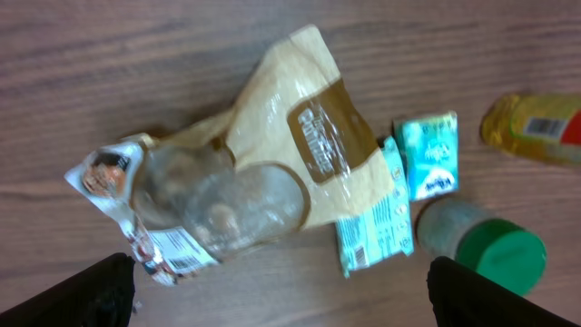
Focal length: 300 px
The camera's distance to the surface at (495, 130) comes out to 28.1 cm.
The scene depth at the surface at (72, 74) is 22.2 cm.
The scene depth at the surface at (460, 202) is 28.7 cm.
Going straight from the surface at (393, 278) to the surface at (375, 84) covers 20.7 cm.
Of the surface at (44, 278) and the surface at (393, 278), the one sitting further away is the surface at (393, 278).
